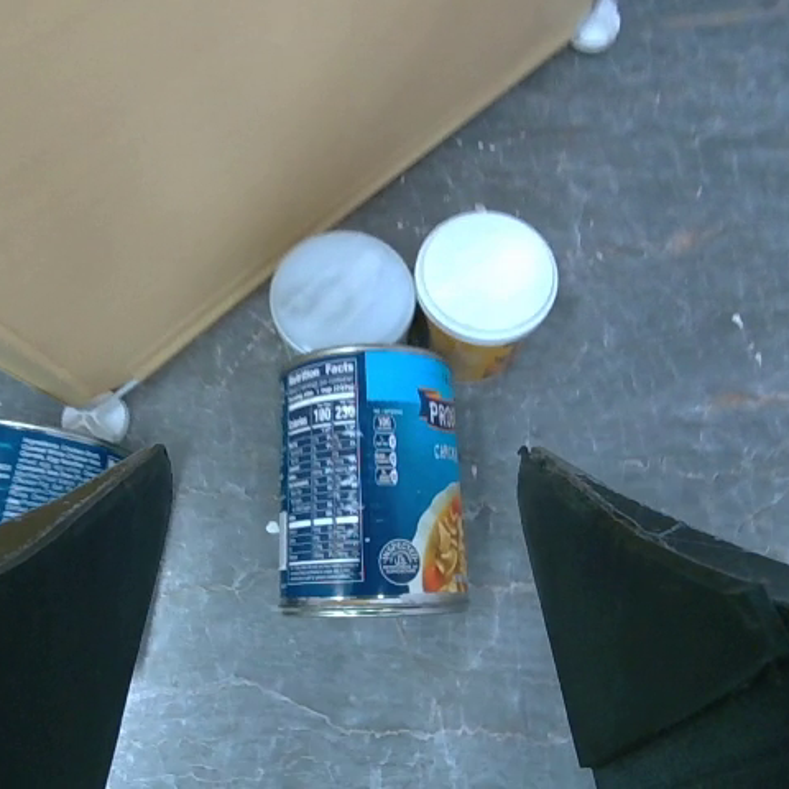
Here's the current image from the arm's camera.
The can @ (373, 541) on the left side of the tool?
nope

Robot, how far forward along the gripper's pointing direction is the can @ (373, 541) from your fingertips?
The can @ (373, 541) lies ahead of the gripper tips, along the gripper axis, by 1.3 inches.

